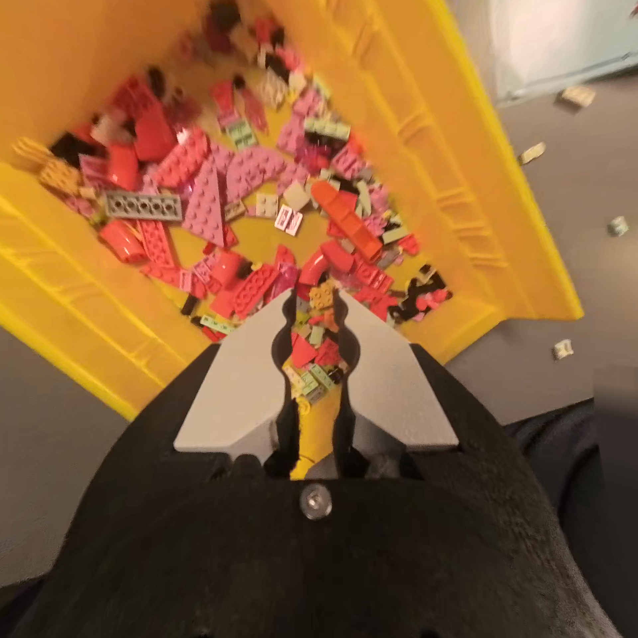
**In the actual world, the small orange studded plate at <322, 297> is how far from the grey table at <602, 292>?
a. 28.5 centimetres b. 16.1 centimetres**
a.

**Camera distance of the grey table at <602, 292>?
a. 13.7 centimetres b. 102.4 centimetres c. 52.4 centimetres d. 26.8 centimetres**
d.

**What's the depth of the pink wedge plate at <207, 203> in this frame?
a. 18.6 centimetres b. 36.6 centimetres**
a.

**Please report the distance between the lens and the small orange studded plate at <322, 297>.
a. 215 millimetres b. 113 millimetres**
a.

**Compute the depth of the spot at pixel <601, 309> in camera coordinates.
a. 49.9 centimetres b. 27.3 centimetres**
b.

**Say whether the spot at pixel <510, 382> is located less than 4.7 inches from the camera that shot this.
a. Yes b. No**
b.

